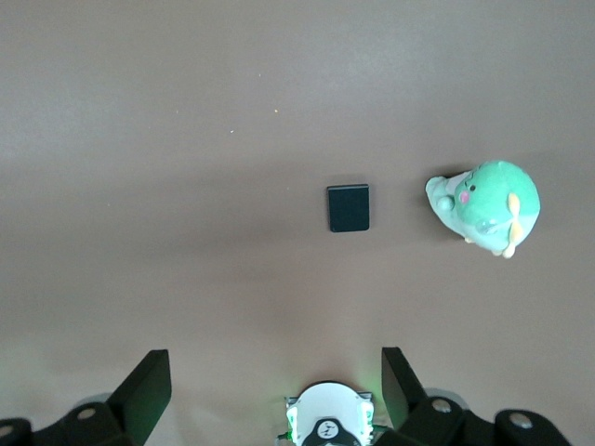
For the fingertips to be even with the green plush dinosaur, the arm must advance 31 cm.
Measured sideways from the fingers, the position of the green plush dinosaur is 26 cm to the right.
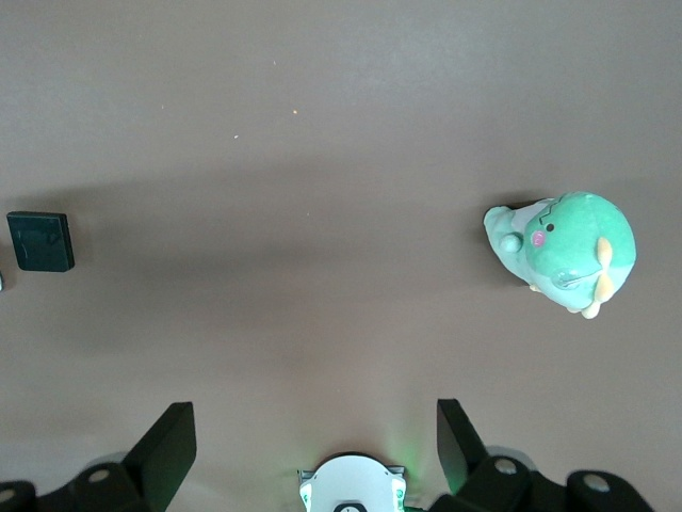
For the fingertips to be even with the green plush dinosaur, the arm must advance 25 cm.
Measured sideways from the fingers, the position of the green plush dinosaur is 23 cm to the right.
